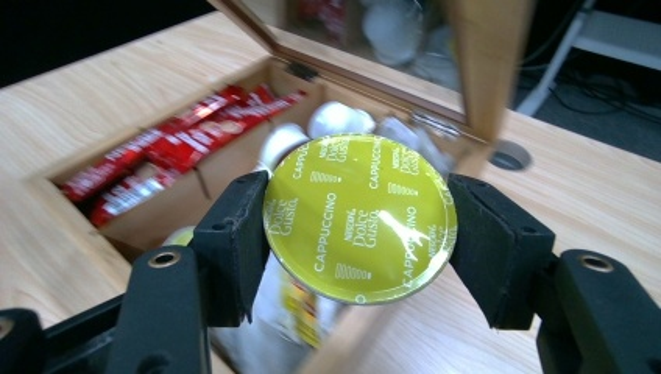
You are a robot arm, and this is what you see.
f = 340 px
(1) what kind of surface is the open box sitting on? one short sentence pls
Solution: It's sitting on a light wood-grain tabletop.
(2) Next: depth of the surface at (555, 102) minus depth of the surface at (256, 167).
Solution: 51.6 in
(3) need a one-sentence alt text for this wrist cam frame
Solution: A black gripper holds up a coffee capsule in front of an open wooden box with compartments.
(4) Which is farther out, the surface at (130, 137) or the surface at (120, 204)?
Solution: the surface at (130, 137)
(5) Is the surface at (429, 261) or the surface at (418, 134) the nearer one?
Solution: the surface at (429, 261)
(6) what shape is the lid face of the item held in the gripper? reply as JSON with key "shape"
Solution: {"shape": "round"}
(7) Pick the farther one: the coffee capsule at (359, 228) or the surface at (657, 248).
Solution: the surface at (657, 248)
